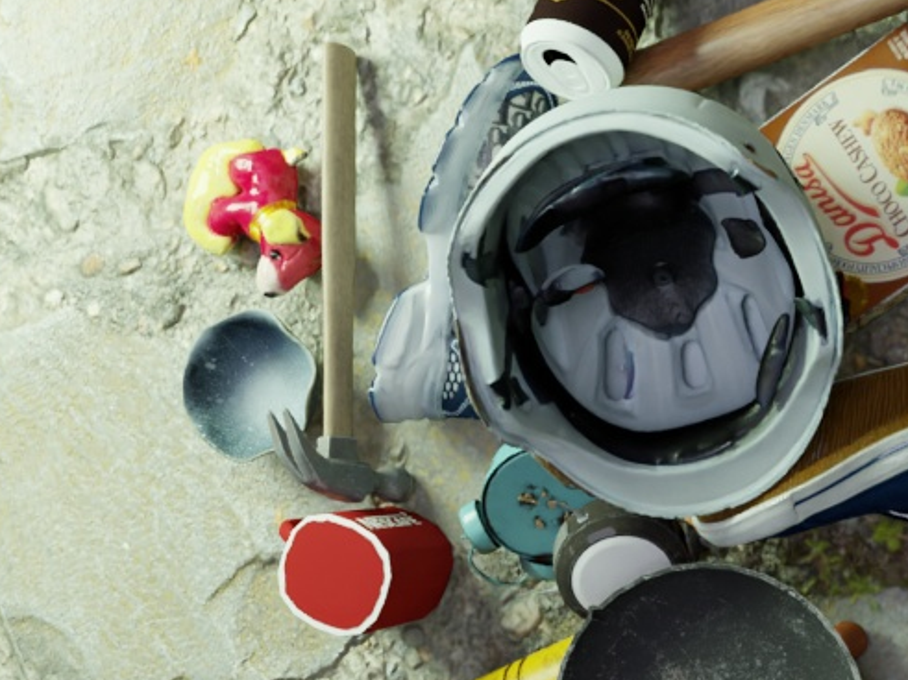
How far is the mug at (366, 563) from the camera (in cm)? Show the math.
Edge pixels: (279, 570), (453, 570)
Real span across the line of sight ≈ 12.3 cm
Apparent span = 453 - 279 = 174 px
Focal length ≈ 1700 px
Distance from the camera = focal length × real span / apparent span = 1700 × 12.3 / 174 = 120.2 cm
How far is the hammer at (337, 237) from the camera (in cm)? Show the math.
Edge pixels: (325, 45), (389, 502)
Real span across the line of sight ≈ 32.7 cm
Apparent span = √((389 - 325)² + (502 - 45)²) = 461 px
Distance from the camera = focal length × real span / apparent span = 1700 × 32.7 / 461 = 120.6 cm
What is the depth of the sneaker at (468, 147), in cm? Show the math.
Edge pixels: (510, 55), (414, 420)
Real span across the line of sight ≈ 25.9 cm
Apparent span = √((510 - 414)² + (420 - 55)²) = 377 px
Distance from the camera = focal length × real span / apparent span = 1700 × 25.9 / 377 = 116.8 cm
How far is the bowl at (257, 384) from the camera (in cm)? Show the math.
Edge pixels: (247, 310), (247, 460)
Real span across the line of sight ≈ 11.0 cm
Apparent span = 460 - 310 = 150 px
Distance from the camera = focal length × real span / apparent span = 1700 × 11.0 / 150 = 124.7 cm
